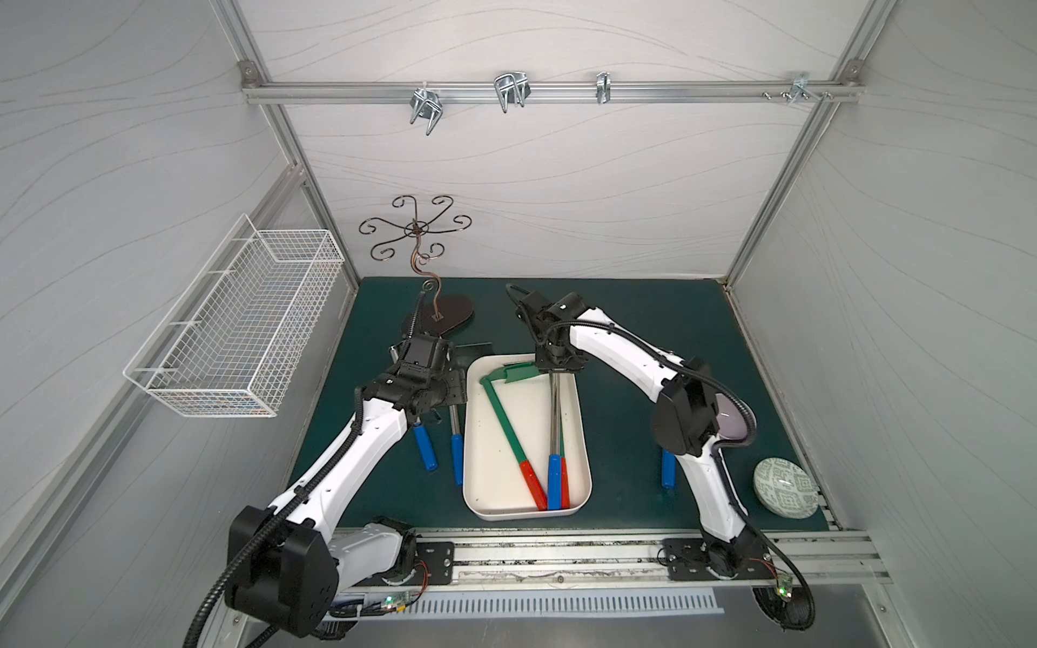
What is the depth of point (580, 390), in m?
0.910
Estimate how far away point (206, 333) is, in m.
0.652
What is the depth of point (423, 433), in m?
0.907
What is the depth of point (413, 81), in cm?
80.5
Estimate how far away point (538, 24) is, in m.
0.748
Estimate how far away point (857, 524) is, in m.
0.810
